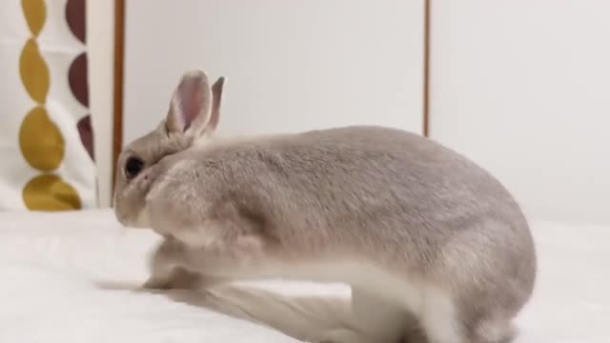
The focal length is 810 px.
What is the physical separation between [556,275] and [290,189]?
26.5 inches

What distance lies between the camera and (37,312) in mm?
841

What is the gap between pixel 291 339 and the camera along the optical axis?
2.79 feet

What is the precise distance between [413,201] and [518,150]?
1898 mm

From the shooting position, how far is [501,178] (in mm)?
2670

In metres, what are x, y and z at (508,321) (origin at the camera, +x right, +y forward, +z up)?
(0.22, 0.87, -0.16)

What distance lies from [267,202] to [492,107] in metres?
1.88

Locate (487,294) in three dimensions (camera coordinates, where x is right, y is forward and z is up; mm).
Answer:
(184, 821, -125)

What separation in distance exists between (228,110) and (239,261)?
166 centimetres

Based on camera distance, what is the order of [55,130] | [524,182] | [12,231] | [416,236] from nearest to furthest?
[416,236]
[12,231]
[55,130]
[524,182]

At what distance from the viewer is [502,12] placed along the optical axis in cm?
262

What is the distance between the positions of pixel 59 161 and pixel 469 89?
130 cm

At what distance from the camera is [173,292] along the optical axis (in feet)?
3.25

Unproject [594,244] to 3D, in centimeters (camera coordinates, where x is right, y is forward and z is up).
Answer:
(62, 176, -16)

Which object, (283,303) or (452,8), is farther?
(452,8)

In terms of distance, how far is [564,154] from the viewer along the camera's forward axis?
8.73 ft

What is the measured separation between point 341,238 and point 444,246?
109mm

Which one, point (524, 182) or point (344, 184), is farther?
point (524, 182)

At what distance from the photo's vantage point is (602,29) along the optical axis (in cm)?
262

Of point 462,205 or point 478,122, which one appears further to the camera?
point 478,122

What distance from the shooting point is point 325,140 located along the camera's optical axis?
94 centimetres

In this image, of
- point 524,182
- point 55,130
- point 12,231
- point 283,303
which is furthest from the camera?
point 524,182

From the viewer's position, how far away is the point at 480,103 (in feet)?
8.68
